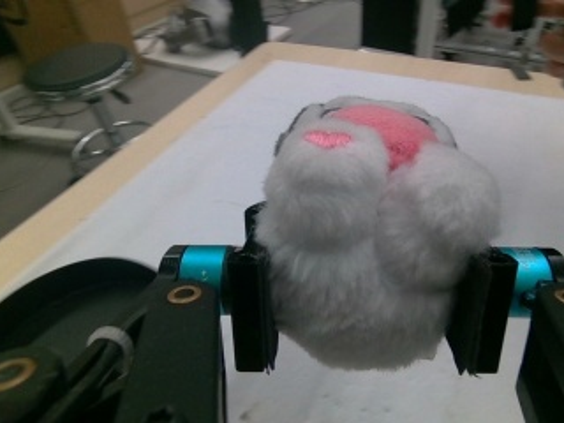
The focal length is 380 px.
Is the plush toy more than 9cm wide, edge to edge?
no
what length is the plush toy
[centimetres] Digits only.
6.5
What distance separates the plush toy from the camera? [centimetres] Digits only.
7.7
